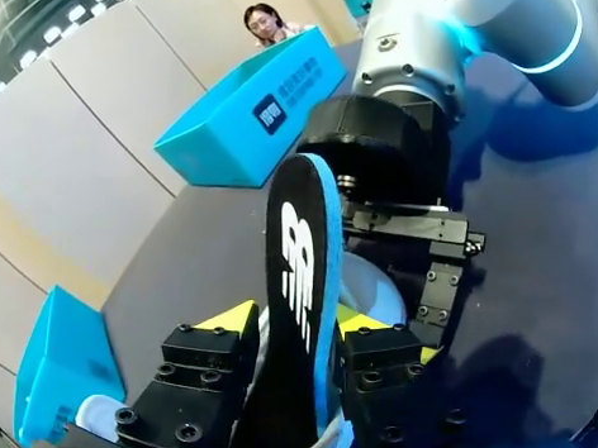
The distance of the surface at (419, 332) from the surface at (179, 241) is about 0.5 meters.
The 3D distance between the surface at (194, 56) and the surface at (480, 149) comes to 2.2 meters.
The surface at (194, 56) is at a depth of 1.7 meters.
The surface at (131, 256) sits 1.6 meters from the camera.
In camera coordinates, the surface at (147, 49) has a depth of 1.4 meters.
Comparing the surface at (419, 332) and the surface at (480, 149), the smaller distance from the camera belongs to the surface at (419, 332).
